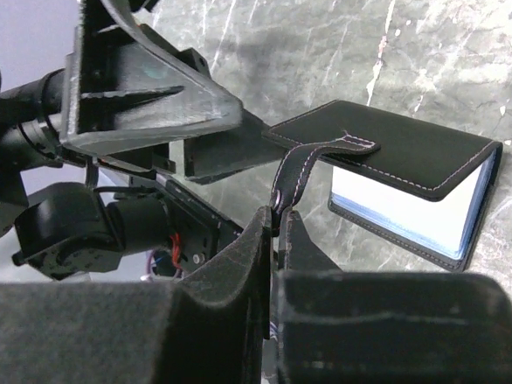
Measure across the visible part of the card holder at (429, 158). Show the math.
Actual size ≈ 12.6 cm
Opposite edges: (272, 141), (485, 209)
Apparent size = √((485 - 272)² + (209 - 141)²) = 224 px
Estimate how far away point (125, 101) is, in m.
0.187
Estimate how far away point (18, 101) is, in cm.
22.9
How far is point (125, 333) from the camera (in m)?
0.031
